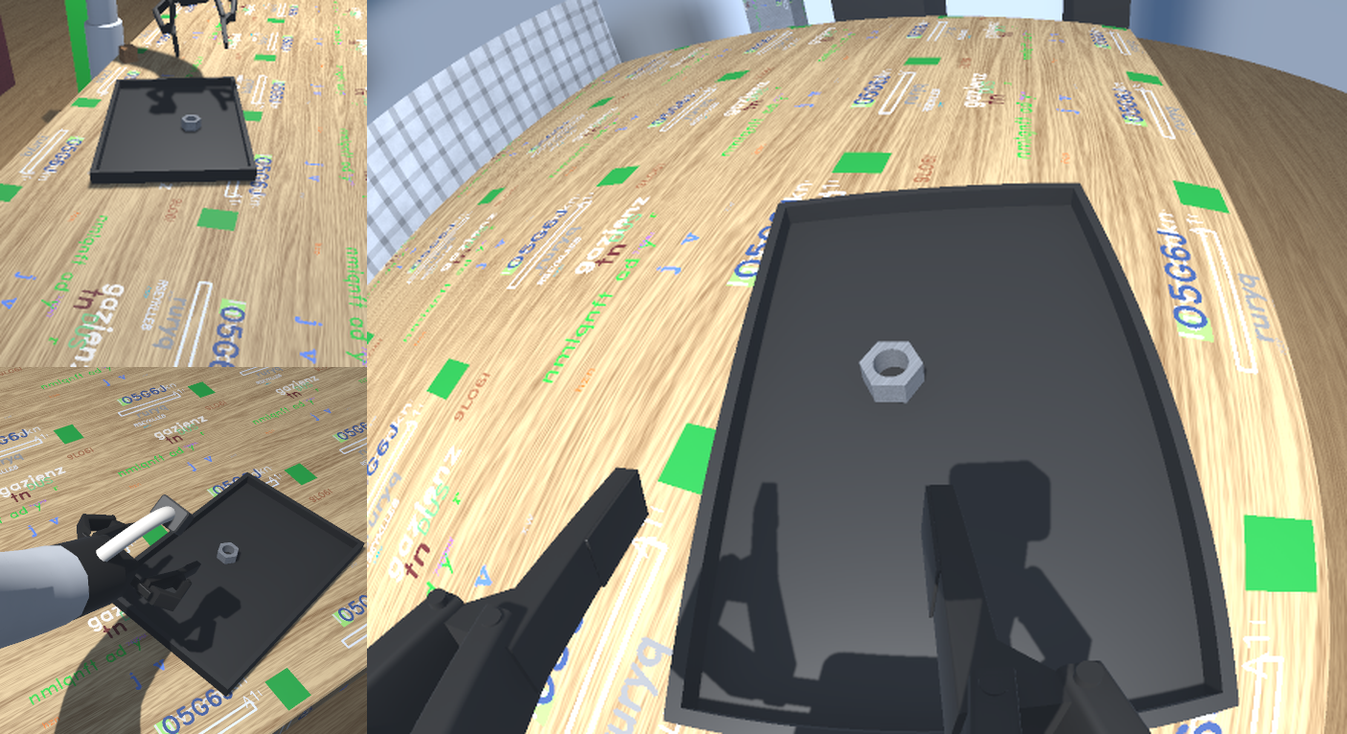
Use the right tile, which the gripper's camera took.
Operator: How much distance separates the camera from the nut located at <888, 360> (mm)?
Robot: Maybe 241 millimeters.
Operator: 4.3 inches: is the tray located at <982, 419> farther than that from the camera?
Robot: yep
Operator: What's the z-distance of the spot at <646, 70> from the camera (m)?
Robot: Roughly 0.779 meters.
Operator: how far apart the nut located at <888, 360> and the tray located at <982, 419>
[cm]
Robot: 5.4 centimeters
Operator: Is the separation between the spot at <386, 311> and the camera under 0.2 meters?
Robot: nope
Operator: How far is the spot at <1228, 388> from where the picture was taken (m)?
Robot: 0.207 meters from the camera.
